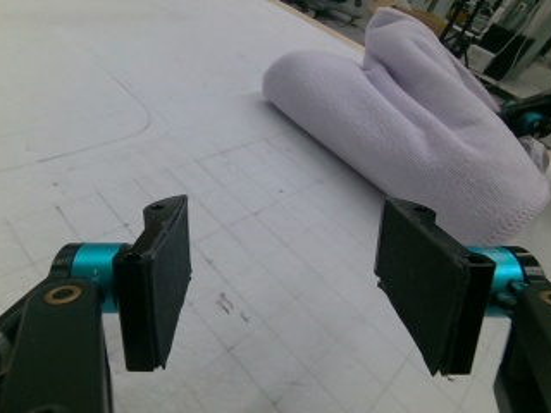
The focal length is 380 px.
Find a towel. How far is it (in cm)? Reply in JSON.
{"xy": [415, 129], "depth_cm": 22.1}
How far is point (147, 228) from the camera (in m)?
0.082
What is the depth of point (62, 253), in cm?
7.9
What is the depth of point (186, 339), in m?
0.136
